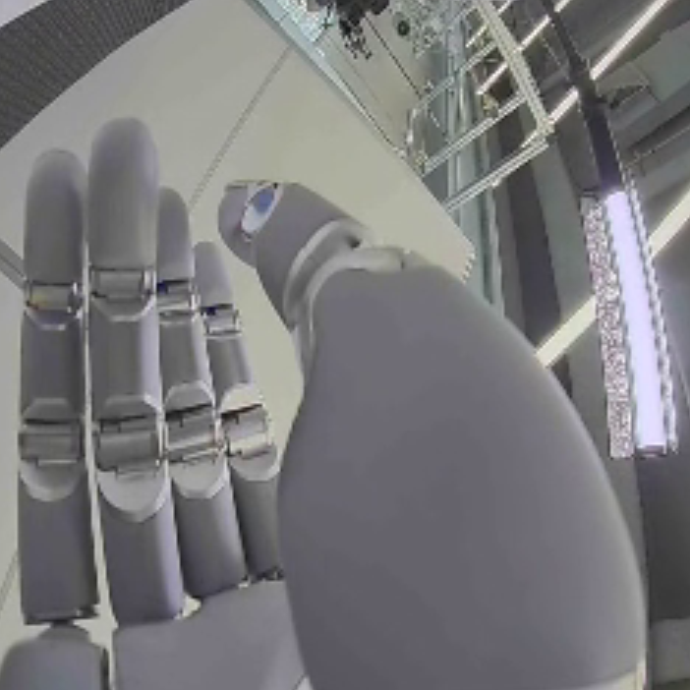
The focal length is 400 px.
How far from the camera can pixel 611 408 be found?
1.771ft

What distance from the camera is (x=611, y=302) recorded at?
0.567 metres

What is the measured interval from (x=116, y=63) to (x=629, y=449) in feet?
4.963

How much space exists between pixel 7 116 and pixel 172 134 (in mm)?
953

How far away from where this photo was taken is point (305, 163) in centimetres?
134.2

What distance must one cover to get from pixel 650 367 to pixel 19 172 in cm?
153.5

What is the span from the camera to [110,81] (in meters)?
1.011

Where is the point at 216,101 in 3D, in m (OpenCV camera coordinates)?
(-0.419, -0.652, 1.185)

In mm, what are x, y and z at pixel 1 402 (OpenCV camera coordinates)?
(-971, 133, 861)

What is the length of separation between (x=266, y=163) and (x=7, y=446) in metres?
1.088

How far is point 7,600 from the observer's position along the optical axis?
0.810 m

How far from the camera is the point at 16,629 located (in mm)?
808

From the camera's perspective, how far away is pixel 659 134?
94.82 inches

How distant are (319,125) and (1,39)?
1.278 m

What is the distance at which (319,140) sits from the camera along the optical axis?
1373 millimetres

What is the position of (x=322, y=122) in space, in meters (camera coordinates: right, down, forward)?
(-0.075, -0.659, 1.380)

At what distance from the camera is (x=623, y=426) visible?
1.703ft
